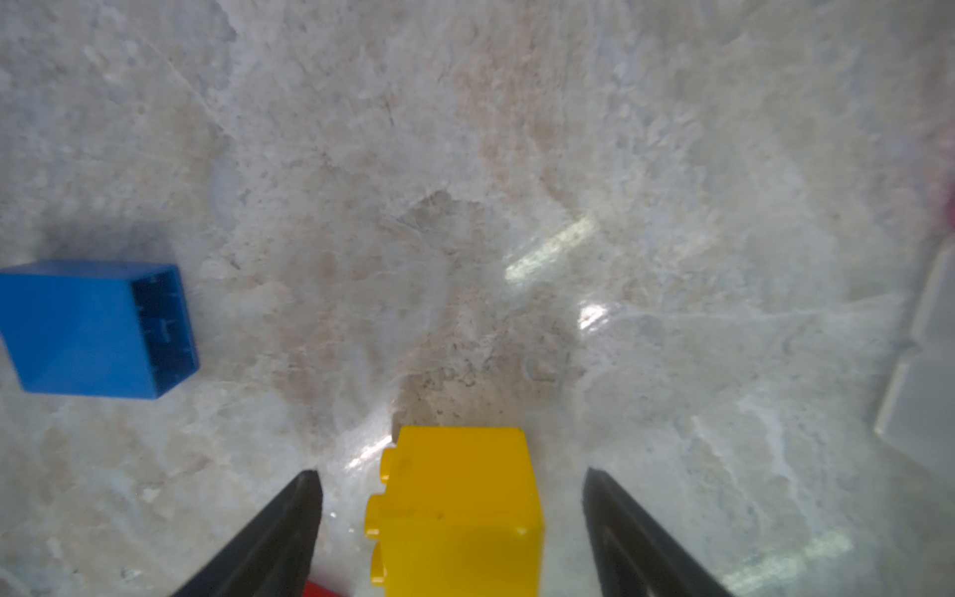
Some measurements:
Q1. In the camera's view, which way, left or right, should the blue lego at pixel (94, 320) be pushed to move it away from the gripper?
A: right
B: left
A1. B

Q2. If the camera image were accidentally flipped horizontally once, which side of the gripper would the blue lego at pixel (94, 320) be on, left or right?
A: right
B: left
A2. A

